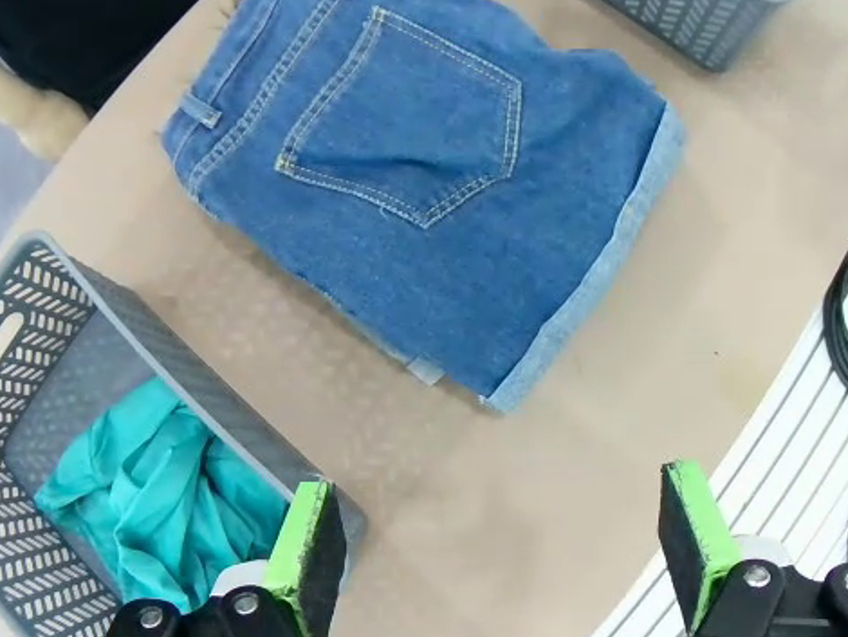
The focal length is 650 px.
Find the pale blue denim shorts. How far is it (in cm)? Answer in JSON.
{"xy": [455, 175], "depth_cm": 40.2}
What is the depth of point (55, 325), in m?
0.431
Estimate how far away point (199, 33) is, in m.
0.523
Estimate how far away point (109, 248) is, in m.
0.483
